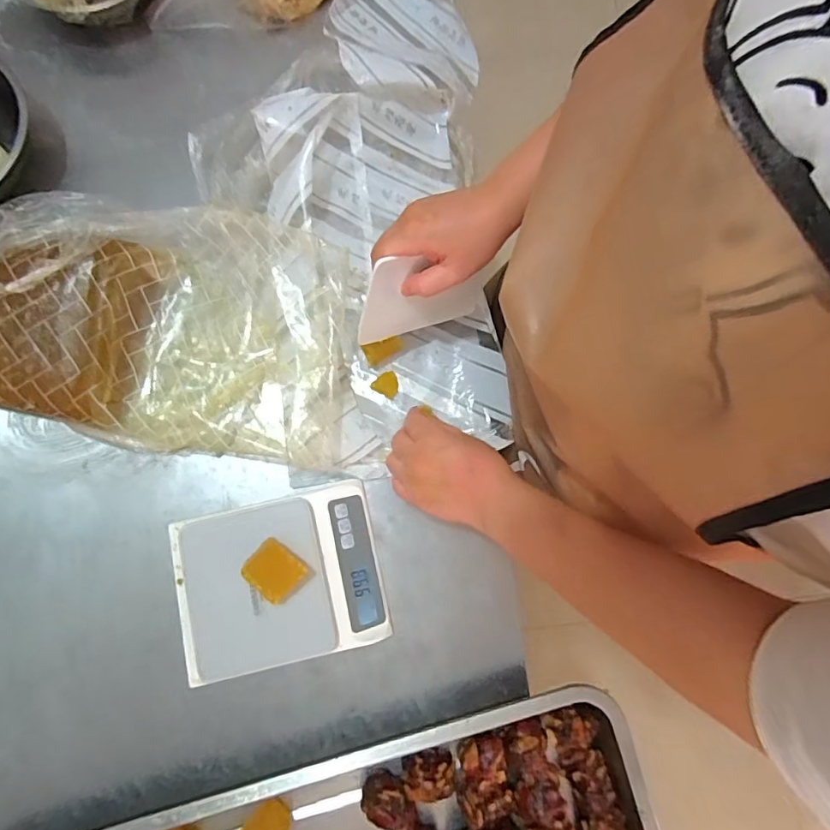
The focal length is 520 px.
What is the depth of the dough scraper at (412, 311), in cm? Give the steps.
Edge pixels: (359, 323), (481, 288)
True size ≈ 12.1 cm
Apparent size = √((481 − 359)² + (323 − 288)²) = 127 px
Distance from the camera = focal length × true size ÷ apparent size = 520 × 12.1 ÷ 127 = 49.5 cm
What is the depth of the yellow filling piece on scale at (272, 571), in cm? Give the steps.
Edge pixels: (253, 551), (297, 592)
True size ≈ 5.4 cm
Apparent size = √((297 − 253)² + (592 − 551)²) = 60 px
Distance from the camera = focal length × true size ÷ apparent size = 520 × 5.4 ÷ 60 = 46.8 cm
